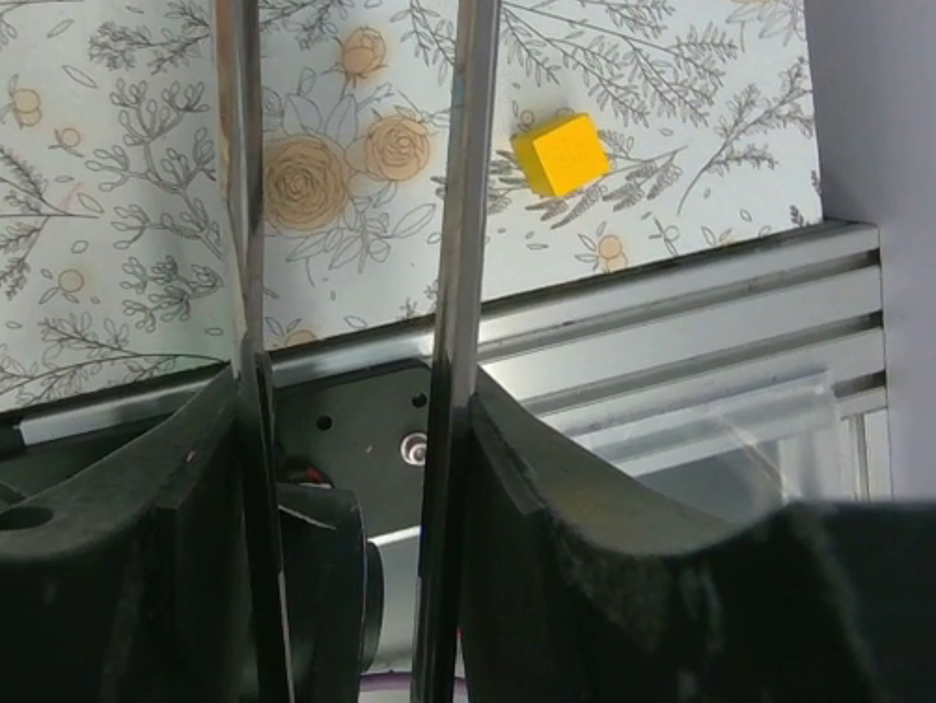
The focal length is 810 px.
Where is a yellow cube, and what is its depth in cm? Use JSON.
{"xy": [562, 153], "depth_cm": 31.3}
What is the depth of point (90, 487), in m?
0.084
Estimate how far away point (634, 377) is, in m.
0.361
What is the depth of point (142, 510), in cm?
7.5
